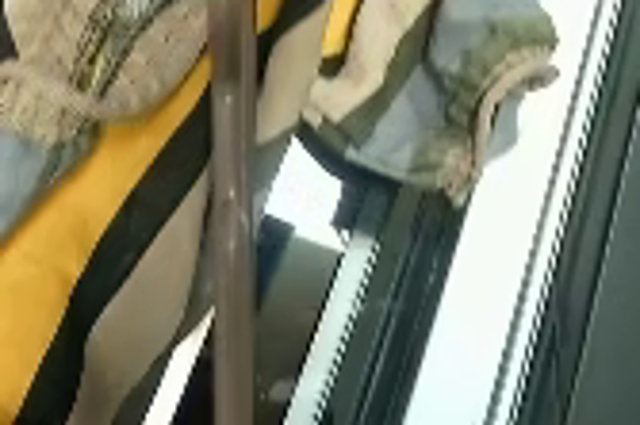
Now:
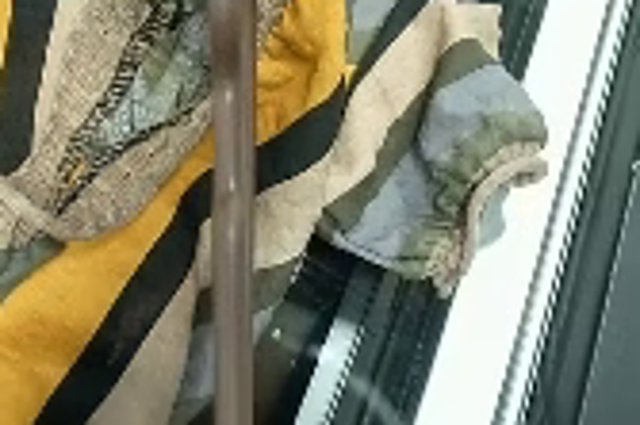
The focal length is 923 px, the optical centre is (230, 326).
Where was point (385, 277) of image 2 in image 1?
[400, 192]
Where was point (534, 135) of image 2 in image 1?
[543, 38]
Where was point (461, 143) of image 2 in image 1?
[470, 49]
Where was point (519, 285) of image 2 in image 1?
[534, 191]
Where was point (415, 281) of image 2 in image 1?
[429, 194]
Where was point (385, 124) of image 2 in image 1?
[395, 36]
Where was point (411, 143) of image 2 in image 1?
[422, 55]
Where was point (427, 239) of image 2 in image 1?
[438, 148]
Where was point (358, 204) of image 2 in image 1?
[370, 120]
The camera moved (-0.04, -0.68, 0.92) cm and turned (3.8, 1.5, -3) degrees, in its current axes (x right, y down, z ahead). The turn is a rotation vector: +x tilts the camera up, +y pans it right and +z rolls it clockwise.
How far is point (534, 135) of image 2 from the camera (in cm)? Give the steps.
In image 1: (543, 38)
Lens distortion: small
With the camera's turn undone = (543, 38) rotated by (-3.8, -1.5, 3) degrees = (524, 122)
Parallax in y = 122 - 135 = -13 px
Pixels from centre = 122 - 326 = -204 px
Depth = (focal length · move down - pixels from centre · move ahead) / parallax = (923 · (-0.68) - (-204) · 0.92) / (-13) = (-627.64 - (-187.68)) / (-13) = -439.96 / (-13) = 33.8 cm
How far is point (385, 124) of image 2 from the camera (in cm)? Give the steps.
In image 1: (395, 36)
Lens distortion: small
With the camera's turn undone = (395, 36) rotated by (-3.8, -1.5, 3) degrees = (380, 111)
Parallax in y = 111 - 124 = -13 px
Pixels from centre = 111 - 326 = -215 px
Depth = (focal length · move down - pixels from centre · move ahead) / parallax = (923 · (-0.68) - (-215) · 0.92) / (-13) = (-627.64 - (-197.8)) / (-13) = -429.84 / (-13) = 33.1 cm
